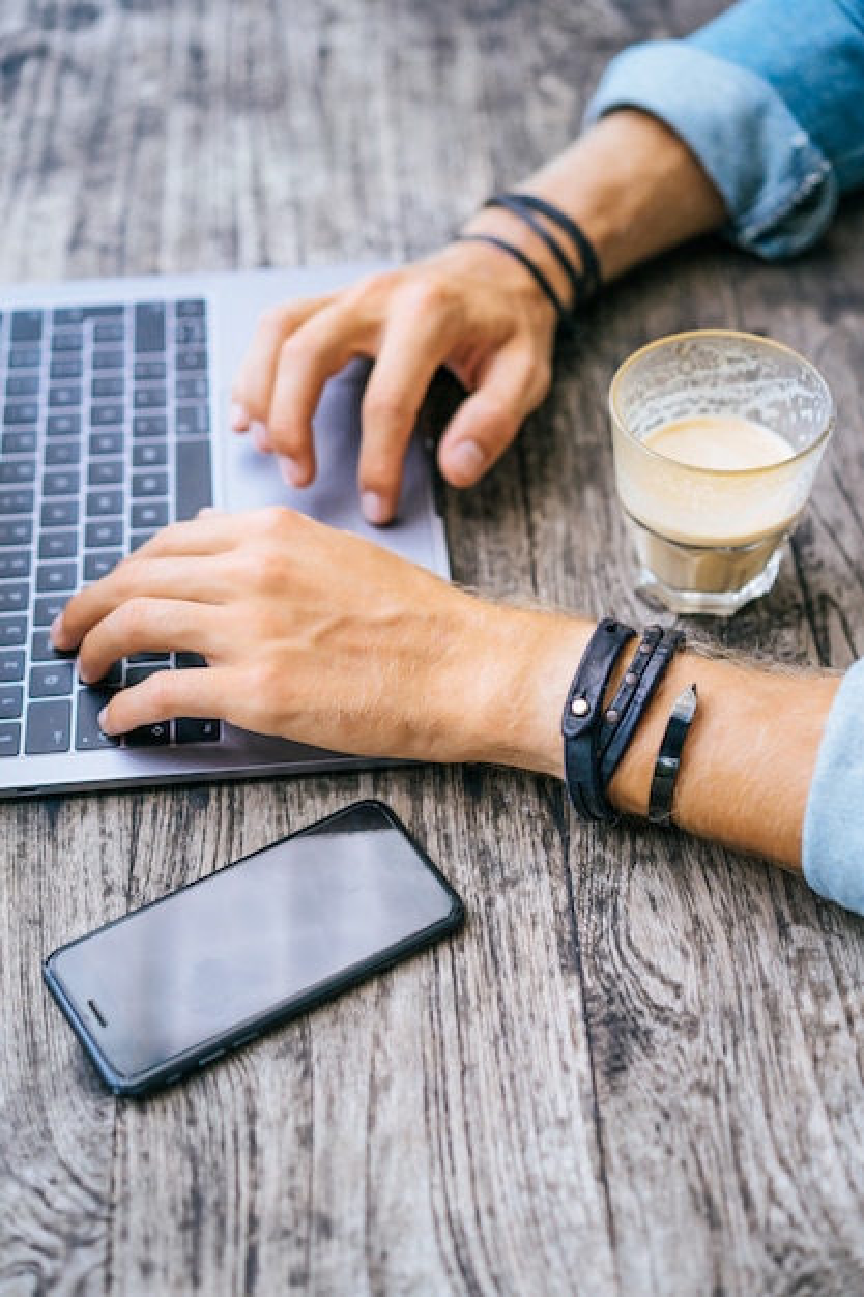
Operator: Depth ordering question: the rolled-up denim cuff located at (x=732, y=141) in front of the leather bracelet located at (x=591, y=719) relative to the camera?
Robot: no
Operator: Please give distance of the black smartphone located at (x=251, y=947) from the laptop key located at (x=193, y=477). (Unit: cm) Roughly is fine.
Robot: 20
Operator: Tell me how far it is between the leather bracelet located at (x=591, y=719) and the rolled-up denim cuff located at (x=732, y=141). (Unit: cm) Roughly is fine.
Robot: 31
